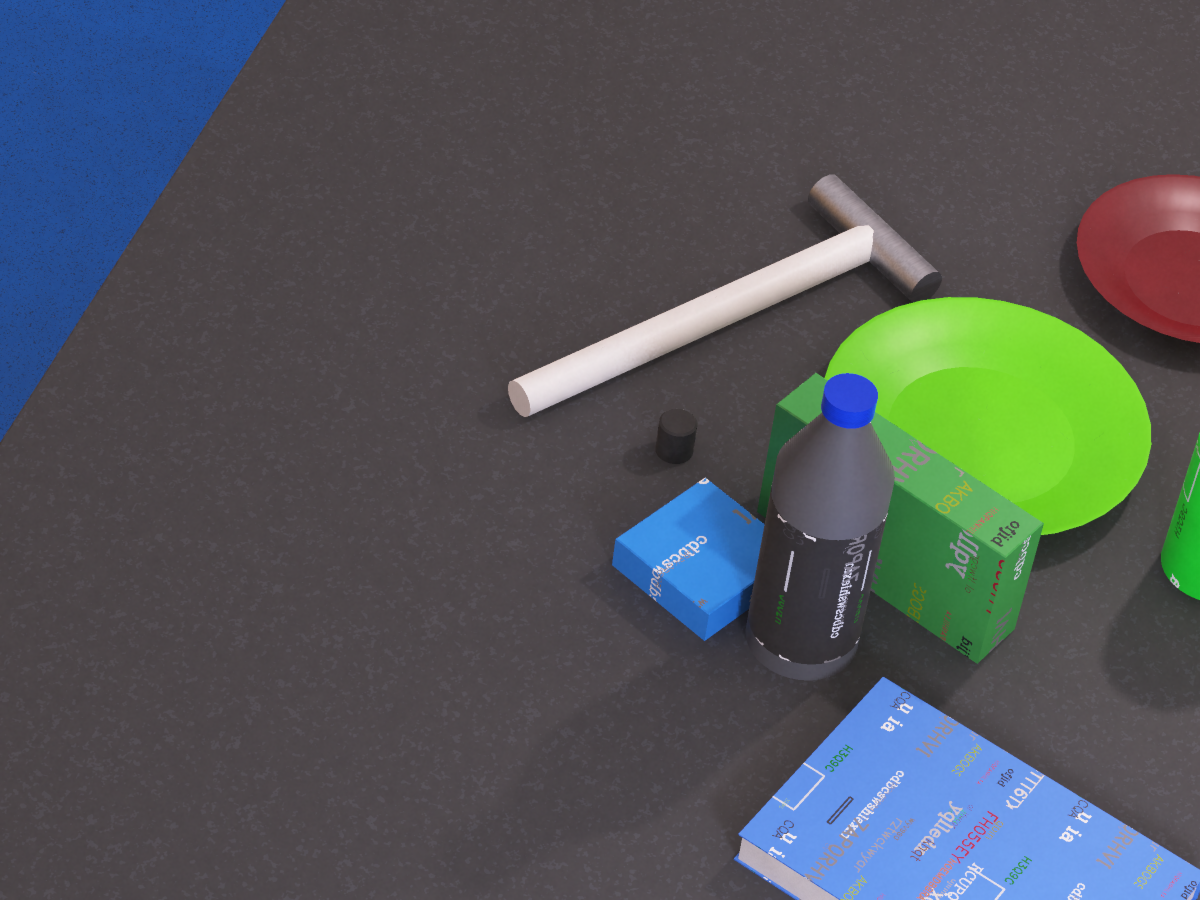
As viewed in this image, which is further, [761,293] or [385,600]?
[761,293]

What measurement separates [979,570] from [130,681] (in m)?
0.496

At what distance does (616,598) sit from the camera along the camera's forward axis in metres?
1.935

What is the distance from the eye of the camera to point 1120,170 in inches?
88.29

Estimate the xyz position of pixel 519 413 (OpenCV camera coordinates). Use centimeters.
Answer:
(-5.1, -2.3, 203.2)

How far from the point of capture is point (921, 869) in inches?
70.35

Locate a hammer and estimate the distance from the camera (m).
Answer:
(740, 299), 2.088 m

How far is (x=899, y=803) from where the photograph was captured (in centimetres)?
181.7

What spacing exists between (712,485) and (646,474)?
2.14 inches

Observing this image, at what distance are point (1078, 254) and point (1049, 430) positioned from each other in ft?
0.494

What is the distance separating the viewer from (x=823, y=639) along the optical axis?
187.8cm

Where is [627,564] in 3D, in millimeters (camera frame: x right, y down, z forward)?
(17, 69, 1939)

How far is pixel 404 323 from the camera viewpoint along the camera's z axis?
6.824 ft

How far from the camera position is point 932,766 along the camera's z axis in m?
1.837

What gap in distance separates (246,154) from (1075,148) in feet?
1.892

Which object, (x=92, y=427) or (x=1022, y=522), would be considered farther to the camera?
(x=92, y=427)

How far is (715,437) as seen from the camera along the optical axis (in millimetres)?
2034

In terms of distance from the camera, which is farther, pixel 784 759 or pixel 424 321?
pixel 424 321

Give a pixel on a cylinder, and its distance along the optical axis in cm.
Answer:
(676, 436), 199.5 cm
